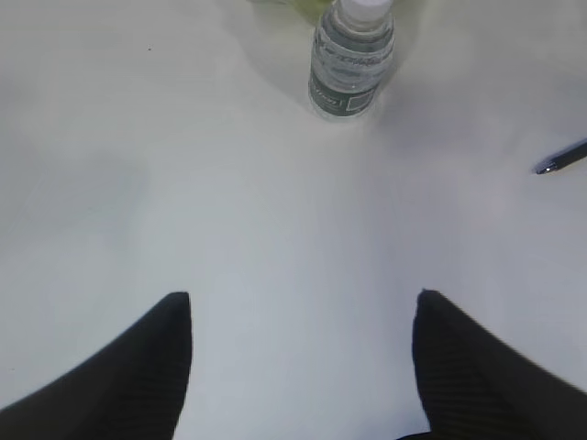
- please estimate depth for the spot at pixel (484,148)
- Close to 42.5 cm.
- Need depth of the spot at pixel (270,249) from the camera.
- I'd say 41.3 cm.
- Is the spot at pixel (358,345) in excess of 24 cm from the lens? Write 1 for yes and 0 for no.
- 1
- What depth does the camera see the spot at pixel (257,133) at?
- It's roughly 42.9 cm from the lens.
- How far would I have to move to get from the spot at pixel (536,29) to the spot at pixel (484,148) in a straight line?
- Around 13.1 cm.
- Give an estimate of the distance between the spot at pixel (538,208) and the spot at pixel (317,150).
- About 20.9 cm, straight-line.
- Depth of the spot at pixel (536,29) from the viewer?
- Roughly 44.1 cm from the viewpoint.
